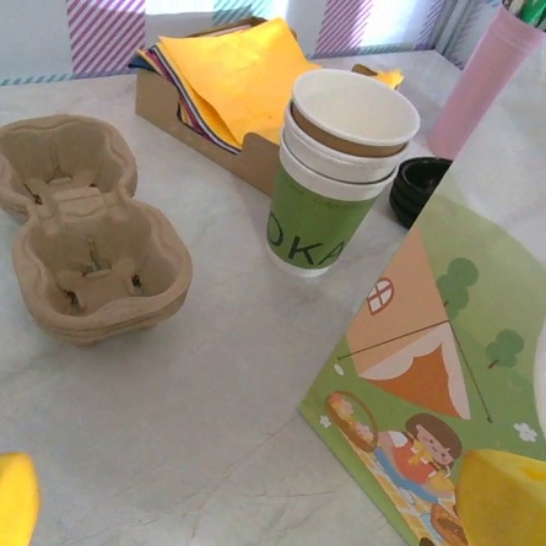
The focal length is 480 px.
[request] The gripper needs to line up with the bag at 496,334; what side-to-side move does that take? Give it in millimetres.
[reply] Right 98 mm.
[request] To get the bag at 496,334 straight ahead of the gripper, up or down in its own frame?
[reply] Down.
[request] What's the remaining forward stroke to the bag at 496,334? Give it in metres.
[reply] 0.092 m.
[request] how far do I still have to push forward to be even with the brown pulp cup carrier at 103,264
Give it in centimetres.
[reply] 26.4 cm.
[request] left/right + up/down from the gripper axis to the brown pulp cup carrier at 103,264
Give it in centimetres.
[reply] Left 10.3 cm; down 6.3 cm.
